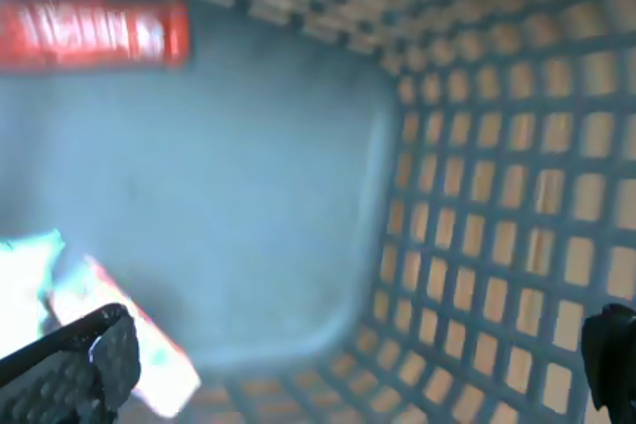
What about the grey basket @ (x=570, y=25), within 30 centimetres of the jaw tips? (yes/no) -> Yes.
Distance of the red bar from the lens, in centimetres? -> About 22.6 centimetres.
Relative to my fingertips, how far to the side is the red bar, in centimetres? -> Left 16.2 centimetres.
